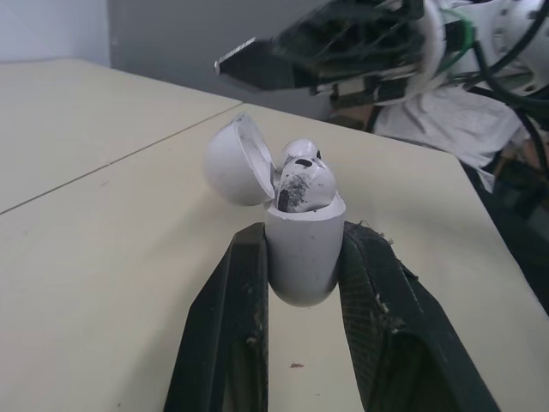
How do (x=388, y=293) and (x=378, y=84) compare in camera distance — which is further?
(x=378, y=84)

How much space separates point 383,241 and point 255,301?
3.4cm

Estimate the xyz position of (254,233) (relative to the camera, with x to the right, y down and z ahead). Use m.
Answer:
(-0.005, 0.007, 0.084)

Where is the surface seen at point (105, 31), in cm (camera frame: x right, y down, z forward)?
(-39.2, -40.2, 77.2)

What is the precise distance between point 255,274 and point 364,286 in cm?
2.2

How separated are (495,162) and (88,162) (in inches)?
42.53

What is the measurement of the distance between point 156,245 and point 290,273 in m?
0.18

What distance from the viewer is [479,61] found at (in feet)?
0.73

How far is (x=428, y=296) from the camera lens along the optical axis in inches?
2.60

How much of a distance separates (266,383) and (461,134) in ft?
3.64

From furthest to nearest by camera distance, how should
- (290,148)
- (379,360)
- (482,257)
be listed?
(482,257) > (290,148) > (379,360)

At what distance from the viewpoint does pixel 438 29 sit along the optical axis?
17.8 cm

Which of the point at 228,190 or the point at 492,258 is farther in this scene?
the point at 492,258

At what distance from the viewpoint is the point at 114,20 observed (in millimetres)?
776

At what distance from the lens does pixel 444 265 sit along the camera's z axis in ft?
0.96

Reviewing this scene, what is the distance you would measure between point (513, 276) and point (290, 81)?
0.907 ft

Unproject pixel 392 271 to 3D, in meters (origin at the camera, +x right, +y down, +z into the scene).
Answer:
(0.024, 0.013, 0.069)

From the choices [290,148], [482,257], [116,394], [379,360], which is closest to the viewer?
[379,360]

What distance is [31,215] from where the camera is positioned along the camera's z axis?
246 mm

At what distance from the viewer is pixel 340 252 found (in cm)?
8.2

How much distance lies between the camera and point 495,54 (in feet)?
0.73

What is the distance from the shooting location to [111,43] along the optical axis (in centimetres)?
79.6

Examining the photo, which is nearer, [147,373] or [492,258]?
[147,373]
